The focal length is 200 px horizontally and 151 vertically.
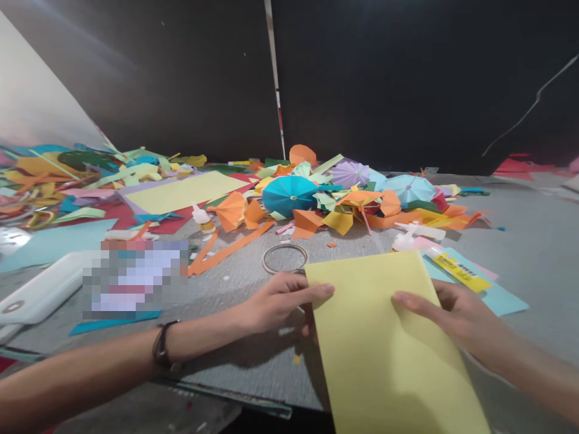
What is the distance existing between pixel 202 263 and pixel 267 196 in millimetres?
226

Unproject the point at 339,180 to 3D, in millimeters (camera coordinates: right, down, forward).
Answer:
(140, -138, 533)

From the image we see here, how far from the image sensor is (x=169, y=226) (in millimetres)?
497

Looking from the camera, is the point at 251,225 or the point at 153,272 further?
the point at 251,225

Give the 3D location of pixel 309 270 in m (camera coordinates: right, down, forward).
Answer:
(0.026, 0.090, 0.246)

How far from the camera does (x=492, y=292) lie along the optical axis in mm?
294

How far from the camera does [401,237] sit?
1.069 ft

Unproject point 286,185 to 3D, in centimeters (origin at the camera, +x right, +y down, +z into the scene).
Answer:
(-0.5, -9.8, 45.9)

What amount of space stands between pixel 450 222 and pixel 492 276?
6.70 inches

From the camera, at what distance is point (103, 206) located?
1.960ft

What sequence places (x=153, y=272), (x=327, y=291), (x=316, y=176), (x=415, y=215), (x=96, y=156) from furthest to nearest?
(x=96, y=156)
(x=316, y=176)
(x=415, y=215)
(x=153, y=272)
(x=327, y=291)

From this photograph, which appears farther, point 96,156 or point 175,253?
point 96,156

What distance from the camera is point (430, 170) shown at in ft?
2.381

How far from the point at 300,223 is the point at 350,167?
276mm

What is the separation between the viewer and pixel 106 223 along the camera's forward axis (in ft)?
1.706

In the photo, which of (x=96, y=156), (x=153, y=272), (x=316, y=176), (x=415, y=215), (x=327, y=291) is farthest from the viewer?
(x=96, y=156)

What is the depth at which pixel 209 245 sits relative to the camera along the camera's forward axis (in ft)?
1.403

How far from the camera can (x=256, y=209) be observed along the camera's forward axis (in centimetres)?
44.8

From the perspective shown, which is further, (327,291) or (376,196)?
(376,196)

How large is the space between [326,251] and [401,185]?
33.4 cm

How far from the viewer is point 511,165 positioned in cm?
74.9

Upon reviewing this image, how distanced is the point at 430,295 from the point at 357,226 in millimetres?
260

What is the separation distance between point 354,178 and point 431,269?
343mm
